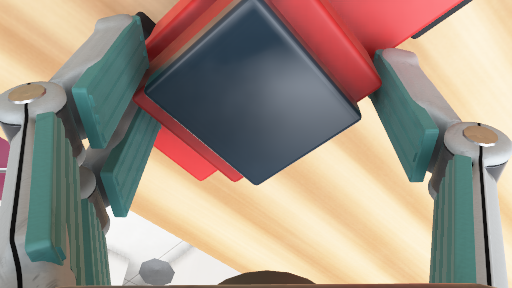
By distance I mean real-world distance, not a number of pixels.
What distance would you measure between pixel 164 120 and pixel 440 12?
0.327ft

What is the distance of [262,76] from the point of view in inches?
4.52

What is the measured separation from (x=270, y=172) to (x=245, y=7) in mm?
57

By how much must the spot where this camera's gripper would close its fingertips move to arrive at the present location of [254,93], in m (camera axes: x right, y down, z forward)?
(-0.002, 0.001, -0.014)

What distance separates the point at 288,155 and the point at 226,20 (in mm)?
49

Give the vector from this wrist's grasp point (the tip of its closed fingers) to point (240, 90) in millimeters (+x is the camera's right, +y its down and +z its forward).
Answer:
(-6, 1, -14)

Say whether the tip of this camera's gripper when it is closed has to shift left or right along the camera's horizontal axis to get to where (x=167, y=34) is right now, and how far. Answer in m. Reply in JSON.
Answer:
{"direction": "left", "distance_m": 0.033}

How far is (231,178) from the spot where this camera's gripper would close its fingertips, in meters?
0.04

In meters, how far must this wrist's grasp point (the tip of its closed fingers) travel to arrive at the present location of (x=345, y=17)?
0.04

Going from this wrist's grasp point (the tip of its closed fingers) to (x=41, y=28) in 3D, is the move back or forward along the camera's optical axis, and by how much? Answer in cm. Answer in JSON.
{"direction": "forward", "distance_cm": 8.3}

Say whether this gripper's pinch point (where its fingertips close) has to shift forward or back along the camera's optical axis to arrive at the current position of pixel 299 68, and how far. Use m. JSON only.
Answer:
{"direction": "back", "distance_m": 0.019}

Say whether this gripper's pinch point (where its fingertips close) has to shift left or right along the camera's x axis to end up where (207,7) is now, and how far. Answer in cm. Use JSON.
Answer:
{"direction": "left", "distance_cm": 1.8}

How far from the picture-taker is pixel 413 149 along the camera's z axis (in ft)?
0.35

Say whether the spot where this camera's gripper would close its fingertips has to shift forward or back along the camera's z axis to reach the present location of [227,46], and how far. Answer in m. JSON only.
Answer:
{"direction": "back", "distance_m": 0.023}

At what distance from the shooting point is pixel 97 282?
8.4cm

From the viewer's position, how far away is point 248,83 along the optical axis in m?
0.12

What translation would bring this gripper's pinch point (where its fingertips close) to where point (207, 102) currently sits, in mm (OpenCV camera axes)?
(-16, 4, -12)

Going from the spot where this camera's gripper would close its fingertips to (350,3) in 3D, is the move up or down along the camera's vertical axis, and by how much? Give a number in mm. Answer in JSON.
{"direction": "up", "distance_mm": 31}

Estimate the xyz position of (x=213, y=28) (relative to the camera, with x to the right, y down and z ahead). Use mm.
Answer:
(-11, -31, 107)

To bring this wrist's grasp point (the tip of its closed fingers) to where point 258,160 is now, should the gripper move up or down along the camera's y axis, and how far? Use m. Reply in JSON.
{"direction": "down", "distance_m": 0.022}
